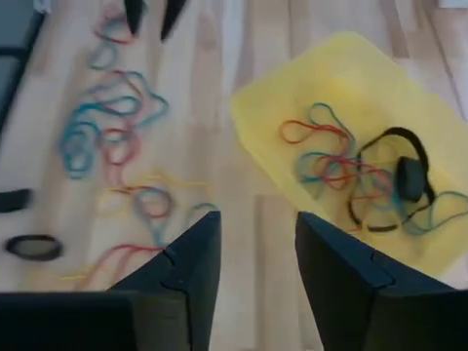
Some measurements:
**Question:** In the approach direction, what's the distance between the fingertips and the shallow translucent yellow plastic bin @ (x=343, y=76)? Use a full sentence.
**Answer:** The shallow translucent yellow plastic bin @ (x=343, y=76) lies ahead of the gripper tips, along the gripper axis, by 350 millimetres.

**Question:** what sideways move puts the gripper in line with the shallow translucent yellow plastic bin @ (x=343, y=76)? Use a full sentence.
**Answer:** I need to move sideways to line up with the shallow translucent yellow plastic bin @ (x=343, y=76), and the move is 134 millimetres right.

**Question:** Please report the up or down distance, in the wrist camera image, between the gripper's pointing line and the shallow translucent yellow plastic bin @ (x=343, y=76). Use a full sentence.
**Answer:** The vertical component of the shallow translucent yellow plastic bin @ (x=343, y=76)'s offset from the gripper axis, in the wrist image, is 28 millimetres up.

